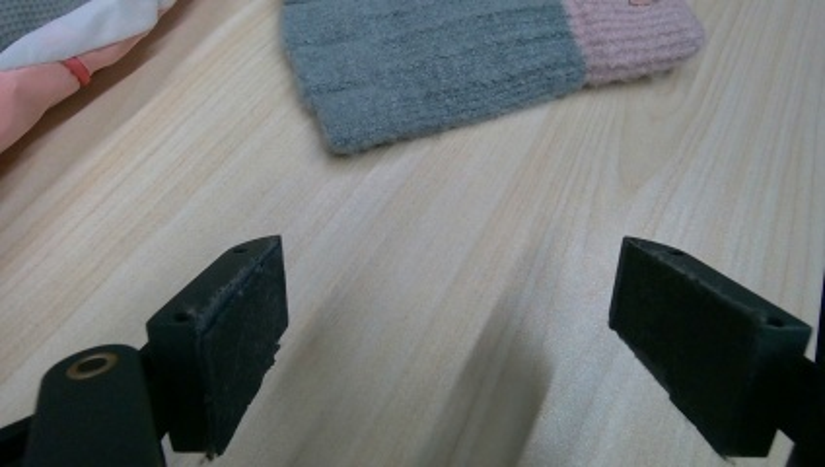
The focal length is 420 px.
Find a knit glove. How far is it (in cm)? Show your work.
Pixel: (448, 59)
Opposite edges: (294, 77), (633, 77)
Apparent span = 633 − 294 = 339 px
True span ≈ 12.8 cm
Depth = focal length × true span ÷ apparent span = 420 × 12.8 ÷ 339 = 15.9 cm
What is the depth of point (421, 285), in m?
0.125
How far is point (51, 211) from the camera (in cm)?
12.2
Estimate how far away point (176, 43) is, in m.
0.153
